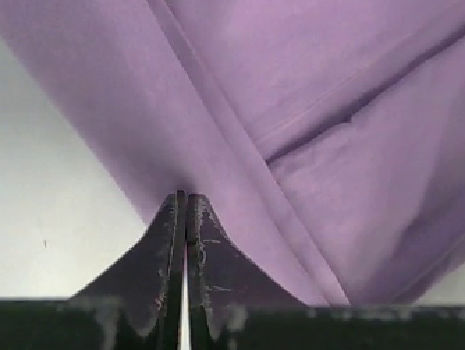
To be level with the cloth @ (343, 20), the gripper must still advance 7 cm.
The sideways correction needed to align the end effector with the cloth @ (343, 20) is 5 cm right.
